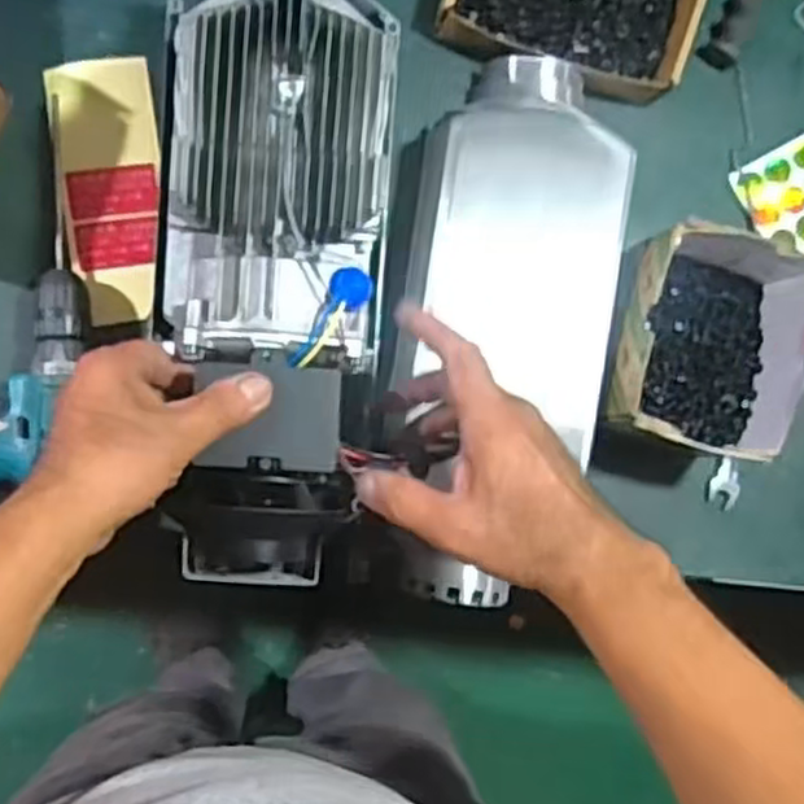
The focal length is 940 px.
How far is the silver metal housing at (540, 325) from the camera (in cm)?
67.8
